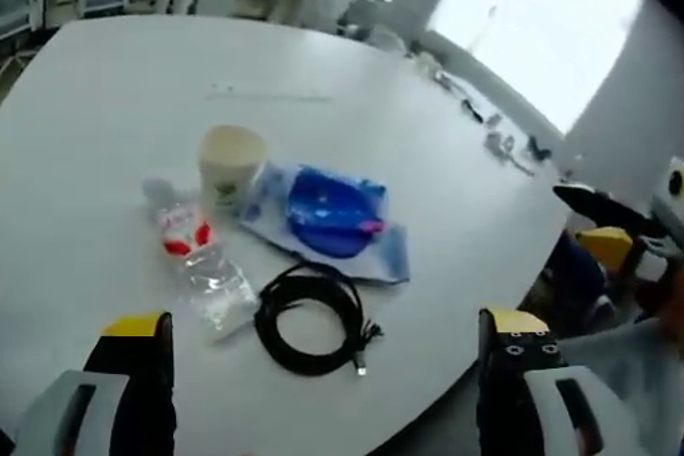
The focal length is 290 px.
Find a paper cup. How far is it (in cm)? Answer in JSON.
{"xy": [233, 152], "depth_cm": 30.1}
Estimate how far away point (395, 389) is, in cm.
24.1
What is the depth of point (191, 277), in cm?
22.0
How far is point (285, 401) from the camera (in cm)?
20.5
